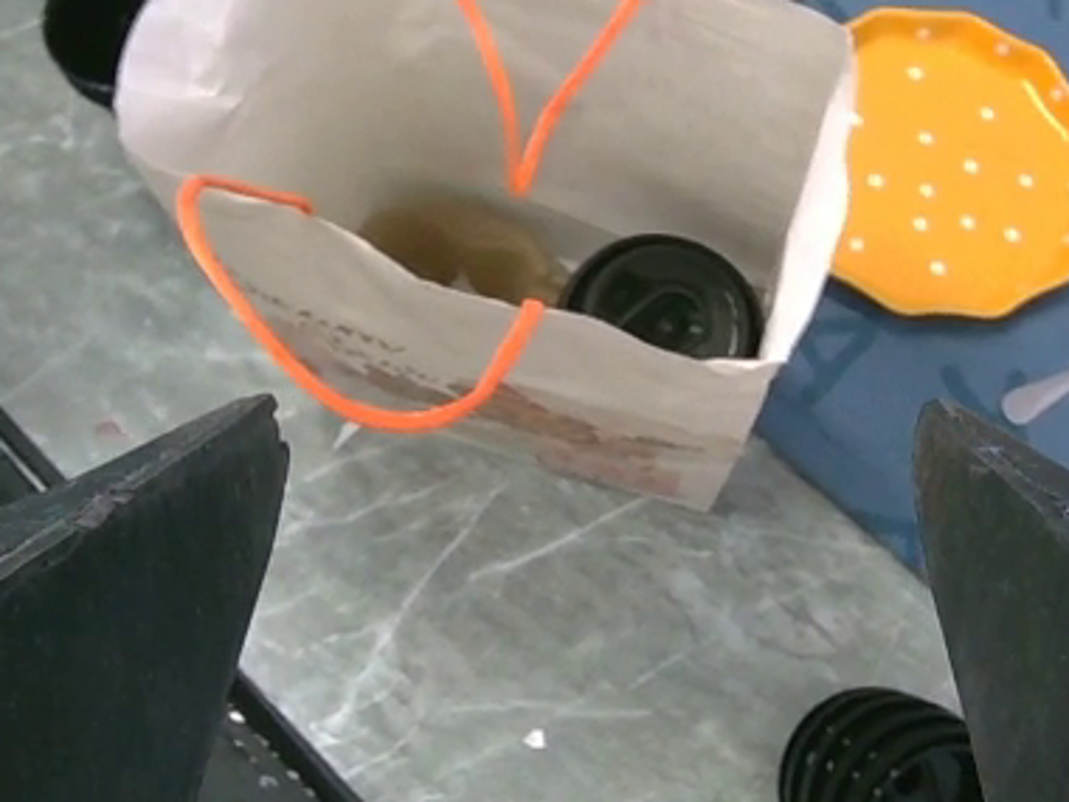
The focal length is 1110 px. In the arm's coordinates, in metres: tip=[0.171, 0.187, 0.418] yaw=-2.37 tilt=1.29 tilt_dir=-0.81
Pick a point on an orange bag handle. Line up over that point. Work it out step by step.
Orange bag handle: at (502, 361)
Spot straight below the gripper: (613, 675)
Offset right in the picture: about -0.027 m
Offset up in the picture: about 0.053 m
Picture right, in the arm's axes = (cos(yaw), sin(yaw)) = (cos(-2.37), sin(-2.37)) = (-0.717, -0.697)
Picture up, in the arm's axes = (-sin(yaw), cos(yaw)) = (0.697, -0.717)
Move = offset right * picture right + offset up * picture up = -0.027 * (-0.717, -0.697) + 0.053 * (0.697, -0.717) = (0.056, -0.019) m
New position = tip + move = (0.171, 0.187) + (0.056, -0.019) = (0.227, 0.168) m
Length of the move = sqrt(0.056^2 + (-0.019)^2) = 0.059 m
Lined up before moving (within 0.02 m)? 0.059 >= 0.02, so no
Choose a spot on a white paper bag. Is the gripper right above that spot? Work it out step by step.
White paper bag: at (308, 66)
Spot straight below the gripper: (613, 675)
Offset right in the picture: about -0.118 m
Offset up in the picture: about 0.206 m
Picture right, in the arm's axes = (cos(yaw), sin(yaw)) = (cos(-2.37), sin(-2.37)) = (-0.717, -0.697)
Picture up, in the arm's axes = (-sin(yaw), cos(yaw)) = (0.697, -0.717)
Move = offset right * picture right + offset up * picture up = -0.118 * (-0.717, -0.697) + 0.206 * (0.697, -0.717) = (0.228, -0.065) m
New position = tip + move = (0.171, 0.187) + (0.228, -0.065) = (0.399, 0.122) m
Length of the move = sqrt(0.228^2 + (-0.065)^2) = 0.237 m
Lined up (within 0.02 m)? 0.237 >= 0.02, so no
